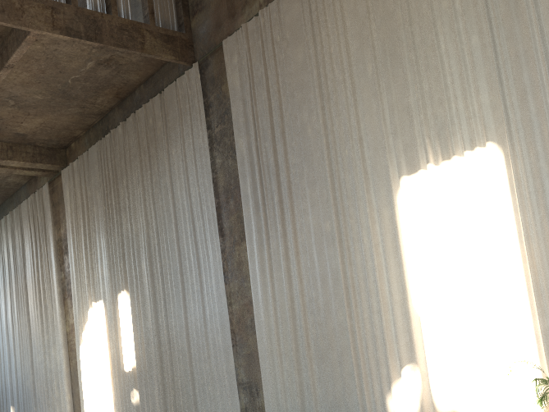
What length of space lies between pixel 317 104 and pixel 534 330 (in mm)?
5665

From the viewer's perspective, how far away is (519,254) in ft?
31.4

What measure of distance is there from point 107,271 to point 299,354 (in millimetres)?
7963

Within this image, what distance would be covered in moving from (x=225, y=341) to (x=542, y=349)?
7236 mm

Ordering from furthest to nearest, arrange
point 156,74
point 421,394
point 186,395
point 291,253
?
point 156,74 → point 186,395 → point 291,253 → point 421,394

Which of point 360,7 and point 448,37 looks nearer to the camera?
point 448,37

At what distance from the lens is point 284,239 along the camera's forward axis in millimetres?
13422

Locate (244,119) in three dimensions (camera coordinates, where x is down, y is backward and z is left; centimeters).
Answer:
(-170, -1463, 58)

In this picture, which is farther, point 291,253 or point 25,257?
point 25,257

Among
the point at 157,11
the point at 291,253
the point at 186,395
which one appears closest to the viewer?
the point at 291,253

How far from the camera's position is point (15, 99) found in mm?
18437

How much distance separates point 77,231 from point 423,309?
1274 centimetres

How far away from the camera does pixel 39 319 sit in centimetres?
2267

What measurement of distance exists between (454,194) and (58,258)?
49.3 feet

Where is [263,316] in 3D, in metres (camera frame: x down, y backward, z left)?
(2.12, -13.73, 0.22)

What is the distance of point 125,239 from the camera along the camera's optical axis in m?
18.4

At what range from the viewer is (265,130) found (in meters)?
14.1

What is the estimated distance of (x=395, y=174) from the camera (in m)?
11.4

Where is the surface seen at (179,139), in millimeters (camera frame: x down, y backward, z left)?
(-1485, -16608, 2148)

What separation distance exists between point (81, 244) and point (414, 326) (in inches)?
487

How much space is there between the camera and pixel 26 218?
24.0 m

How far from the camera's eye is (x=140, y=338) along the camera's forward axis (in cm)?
1752

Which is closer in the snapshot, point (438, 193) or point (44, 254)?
point (438, 193)
